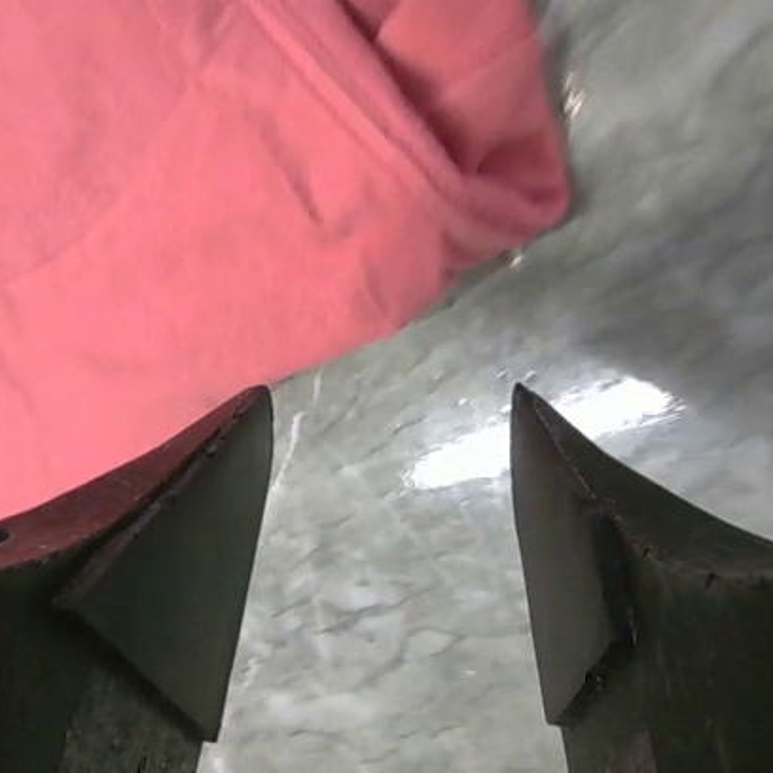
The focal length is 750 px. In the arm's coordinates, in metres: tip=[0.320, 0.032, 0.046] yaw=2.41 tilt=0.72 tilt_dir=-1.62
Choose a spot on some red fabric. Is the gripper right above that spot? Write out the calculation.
Red fabric: at (154, 133)
Where the gripper would land: (465, 349)
Gap right in the picture ≈ -0.093 m
Gap up in the picture ≈ 0.047 m
Picture right, in the arm's axes = (cos(yaw), sin(yaw)) = (cos(2.41), sin(2.41)) = (-0.744, 0.668)
Picture up, in the arm's axes = (-sin(yaw), cos(yaw)) = (-0.668, -0.744)
Move = gap right × picture right + gap up × picture up = -0.093 × (-0.744, 0.668) + 0.047 × (-0.668, -0.744) = (0.038, -0.097) m
New position = tip + move = (0.320, 0.032) + (0.038, -0.097) = (0.358, -0.065) m
Length of the move = √(0.038² + (-0.097)²) = 0.104 m
Lined up (within 0.02 m)? 0.104 ≥ 0.02, so no
